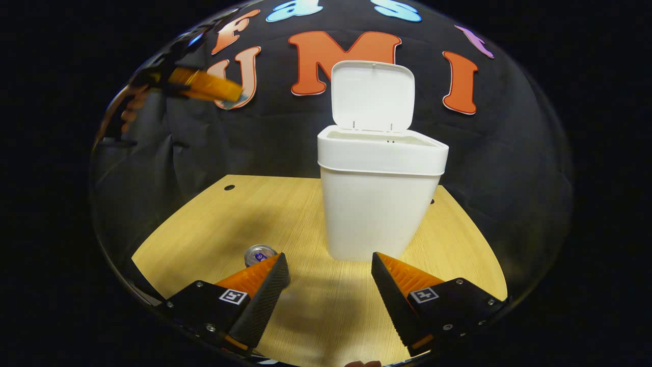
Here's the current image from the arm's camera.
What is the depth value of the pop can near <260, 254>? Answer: Estimated at 22.5 centimetres.
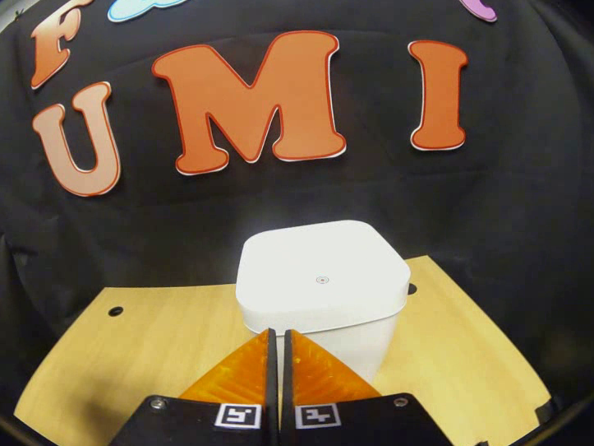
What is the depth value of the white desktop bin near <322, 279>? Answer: Estimated at 27.9 centimetres.
